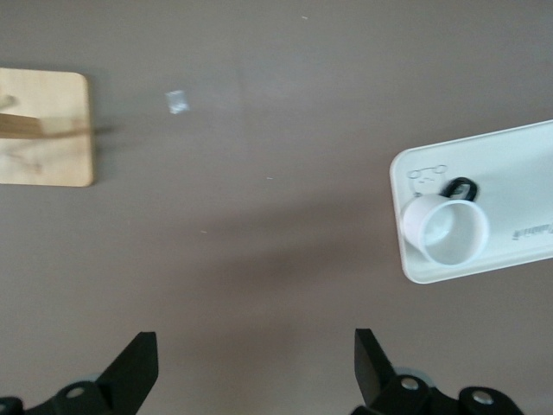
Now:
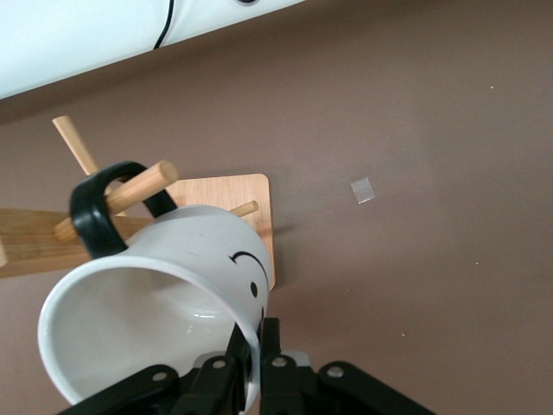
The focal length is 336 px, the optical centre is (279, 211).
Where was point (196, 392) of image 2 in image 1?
on the gripper
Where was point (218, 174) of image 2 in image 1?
[35, 66]
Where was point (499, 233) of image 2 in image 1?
[291, 154]
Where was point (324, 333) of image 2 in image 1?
[136, 225]
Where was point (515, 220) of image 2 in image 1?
[305, 144]
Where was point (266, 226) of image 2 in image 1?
[84, 126]
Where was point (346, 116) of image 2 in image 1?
[166, 24]
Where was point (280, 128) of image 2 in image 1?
[100, 27]
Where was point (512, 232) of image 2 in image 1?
[301, 154]
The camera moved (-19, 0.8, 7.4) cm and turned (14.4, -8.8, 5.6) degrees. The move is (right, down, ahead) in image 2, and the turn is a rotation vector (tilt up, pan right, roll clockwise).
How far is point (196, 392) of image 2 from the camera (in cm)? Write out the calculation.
Same point in image 1: it moves with the camera, so can't triangulate
Depth by eye ≈ 9.6 cm
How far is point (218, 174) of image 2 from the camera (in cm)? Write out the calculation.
Same point in image 1: (35, 66)
Lens distortion: small
With the camera's turn undone = (35, 66) rotated by (-14.4, 8.8, -5.6) degrees = (111, 184)
Shift in x = 111 - 218 = -107 px
Pixels from centre = 111 - 279 = -168 px
Depth = (focal length · move right - pixels from centre · move ahead) / shift = (336 · (-19) - (-168) · 7.4) / (-107) = (-6384 - (-1243.2)) / (-107) = -5140.8 / (-107) = 48.0 cm
